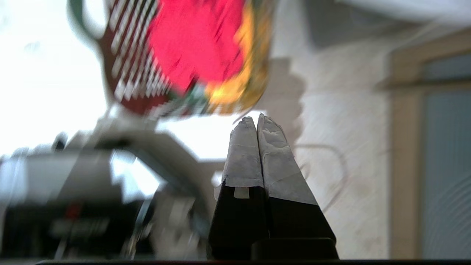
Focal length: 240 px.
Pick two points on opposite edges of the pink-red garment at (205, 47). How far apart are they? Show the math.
True size ≈ 20.0 cm
Edges: (149, 47), (239, 47)
Apparent size = 239 − 149 = 90 px
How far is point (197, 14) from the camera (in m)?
0.460
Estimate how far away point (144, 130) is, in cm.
69.7
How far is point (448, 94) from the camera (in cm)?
49.9
